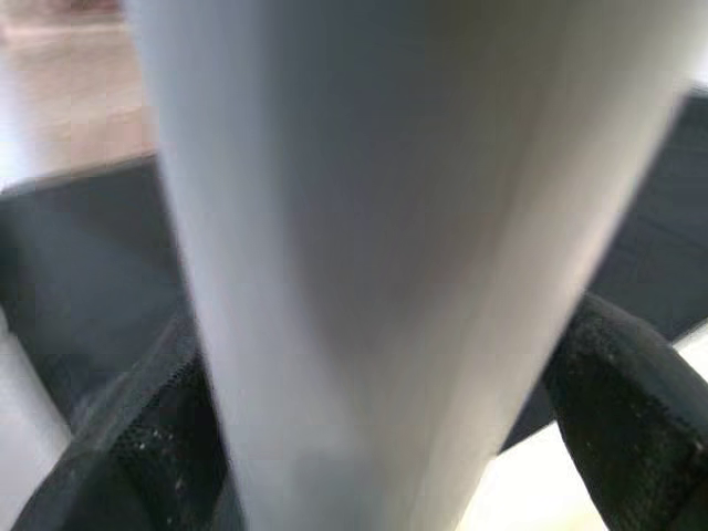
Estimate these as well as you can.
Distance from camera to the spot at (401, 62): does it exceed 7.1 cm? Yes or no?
no
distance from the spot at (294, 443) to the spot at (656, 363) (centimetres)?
around 5.2 cm
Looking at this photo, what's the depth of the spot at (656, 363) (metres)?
around 0.063 m
